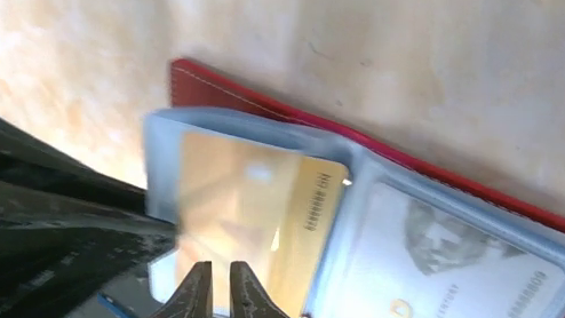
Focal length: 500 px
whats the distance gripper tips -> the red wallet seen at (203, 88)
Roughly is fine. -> 3 inches
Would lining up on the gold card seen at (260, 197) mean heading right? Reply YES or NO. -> YES
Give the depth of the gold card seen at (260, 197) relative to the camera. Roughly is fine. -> 7 inches
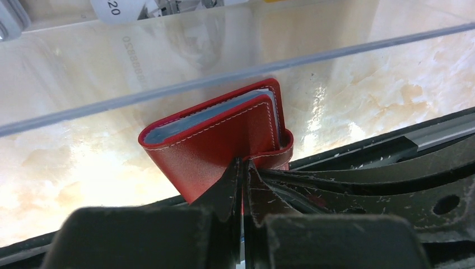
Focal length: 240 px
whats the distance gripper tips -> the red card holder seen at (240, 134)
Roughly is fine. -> 1 inch
